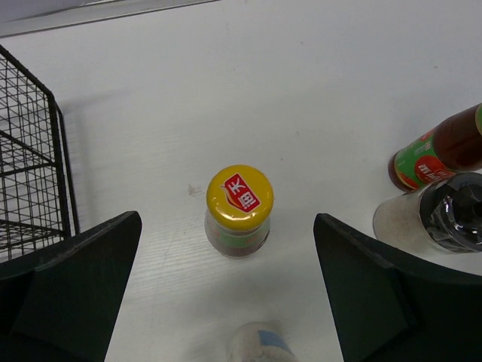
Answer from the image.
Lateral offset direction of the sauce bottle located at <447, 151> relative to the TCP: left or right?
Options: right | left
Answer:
right
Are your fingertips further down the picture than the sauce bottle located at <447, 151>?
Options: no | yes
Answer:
yes
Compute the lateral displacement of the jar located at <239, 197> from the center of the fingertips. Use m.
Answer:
Right by 0.006 m.
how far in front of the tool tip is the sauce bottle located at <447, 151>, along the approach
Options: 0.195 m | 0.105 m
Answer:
0.105 m
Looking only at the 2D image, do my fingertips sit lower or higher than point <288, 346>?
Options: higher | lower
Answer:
higher
